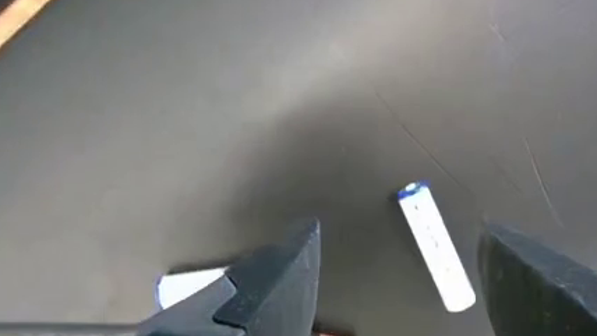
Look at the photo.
Operator: Can you tell how far the point at column 124, row 286 is from the camera? A rough figure will do. Tell me briefly.
Robot: Somewhere near 16 cm.
Operator: Tell me if the point at column 578, row 147 is beyond 20 cm from the camera. (Y/N)
Robot: N.
Operator: How far back from the lens is the point at column 353, row 117? A rough figure will do. Tell me briefly.
Robot: That's 15 cm.
